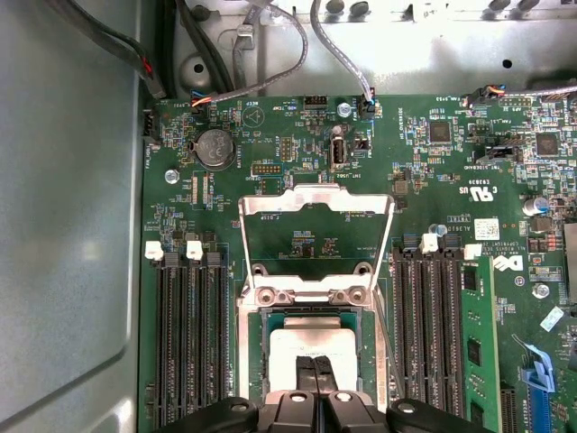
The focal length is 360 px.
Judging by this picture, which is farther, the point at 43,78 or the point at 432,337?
the point at 432,337

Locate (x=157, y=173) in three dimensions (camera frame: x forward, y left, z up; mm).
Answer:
(195, 71, 26)

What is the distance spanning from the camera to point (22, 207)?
11.1cm

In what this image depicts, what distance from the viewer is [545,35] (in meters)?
0.213

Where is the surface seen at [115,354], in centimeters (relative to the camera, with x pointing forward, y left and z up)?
(16.8, 8.2, -6.3)

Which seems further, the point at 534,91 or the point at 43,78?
the point at 534,91

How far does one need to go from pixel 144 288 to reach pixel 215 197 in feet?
0.201

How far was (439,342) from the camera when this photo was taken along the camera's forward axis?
17.9 cm

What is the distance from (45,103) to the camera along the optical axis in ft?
0.403

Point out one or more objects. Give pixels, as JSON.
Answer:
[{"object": "cpu cover", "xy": [315, 201]}]

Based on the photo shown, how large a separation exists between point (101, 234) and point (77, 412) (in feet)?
0.235

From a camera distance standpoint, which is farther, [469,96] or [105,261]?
[469,96]

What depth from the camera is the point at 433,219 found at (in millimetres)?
190

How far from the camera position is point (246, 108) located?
0.650 feet

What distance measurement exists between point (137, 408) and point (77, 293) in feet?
0.275

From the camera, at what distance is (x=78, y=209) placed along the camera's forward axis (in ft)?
0.464

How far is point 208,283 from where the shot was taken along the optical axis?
0.611 feet

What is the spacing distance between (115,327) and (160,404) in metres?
0.049
